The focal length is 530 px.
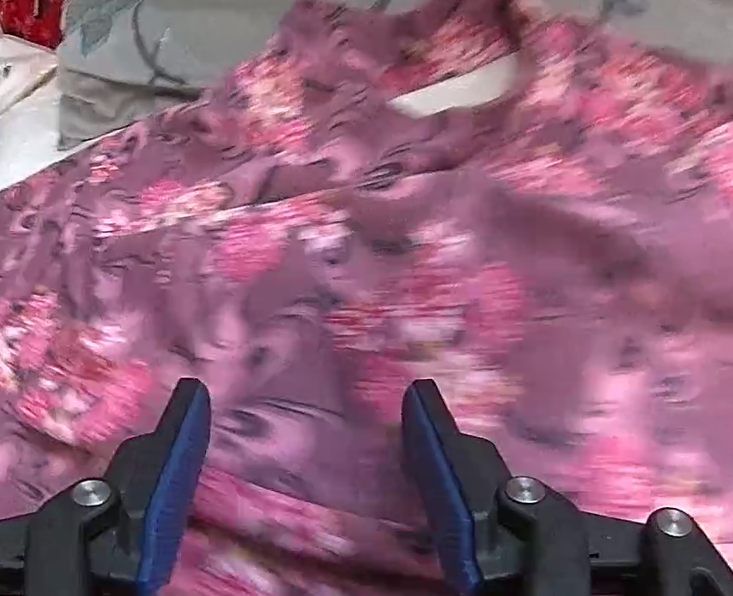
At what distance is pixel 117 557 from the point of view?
0.215 ft

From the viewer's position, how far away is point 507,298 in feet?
0.411

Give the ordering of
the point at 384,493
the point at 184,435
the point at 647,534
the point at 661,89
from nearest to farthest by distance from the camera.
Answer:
the point at 647,534
the point at 184,435
the point at 384,493
the point at 661,89

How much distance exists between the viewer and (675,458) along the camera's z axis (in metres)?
0.089

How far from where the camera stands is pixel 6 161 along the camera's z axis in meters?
0.314

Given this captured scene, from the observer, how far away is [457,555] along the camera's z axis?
0.075 m

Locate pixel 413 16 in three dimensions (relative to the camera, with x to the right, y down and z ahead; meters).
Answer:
(0.022, -0.113, 0.192)

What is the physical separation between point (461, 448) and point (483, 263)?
5.4 centimetres

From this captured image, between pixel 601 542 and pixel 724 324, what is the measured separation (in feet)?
0.212

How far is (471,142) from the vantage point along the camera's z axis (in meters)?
0.171

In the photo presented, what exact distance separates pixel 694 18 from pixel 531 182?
143 millimetres

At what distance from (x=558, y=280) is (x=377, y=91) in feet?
0.357

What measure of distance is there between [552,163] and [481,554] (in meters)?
0.112

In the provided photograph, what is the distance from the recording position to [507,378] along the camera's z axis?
117 millimetres

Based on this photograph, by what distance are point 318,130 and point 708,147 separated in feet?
0.447

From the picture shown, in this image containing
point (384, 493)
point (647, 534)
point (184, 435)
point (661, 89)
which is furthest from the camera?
point (661, 89)

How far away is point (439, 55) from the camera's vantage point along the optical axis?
0.618 feet

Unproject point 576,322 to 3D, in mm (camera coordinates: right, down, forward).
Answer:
(48, 6, 114)

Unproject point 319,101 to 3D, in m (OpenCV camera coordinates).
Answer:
(-0.017, -0.074, 0.189)

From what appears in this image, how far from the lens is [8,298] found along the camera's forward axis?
0.182 m

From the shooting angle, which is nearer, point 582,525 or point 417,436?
point 582,525

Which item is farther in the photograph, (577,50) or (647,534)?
(577,50)

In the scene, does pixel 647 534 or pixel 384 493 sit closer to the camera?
pixel 647 534
